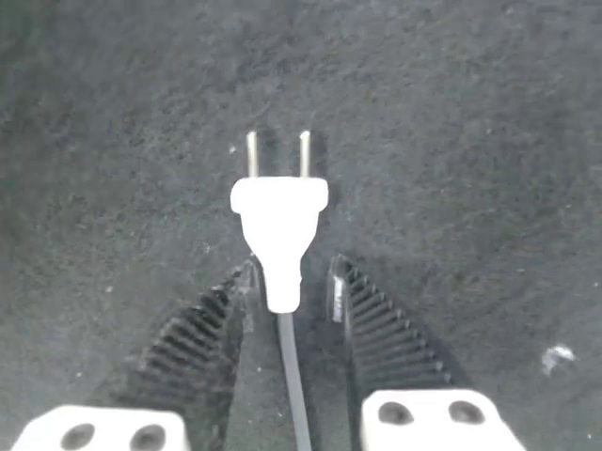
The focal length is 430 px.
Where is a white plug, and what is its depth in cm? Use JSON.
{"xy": [278, 209], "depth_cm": 10.8}
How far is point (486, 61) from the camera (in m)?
0.109
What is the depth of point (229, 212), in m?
0.119
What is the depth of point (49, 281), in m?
0.122
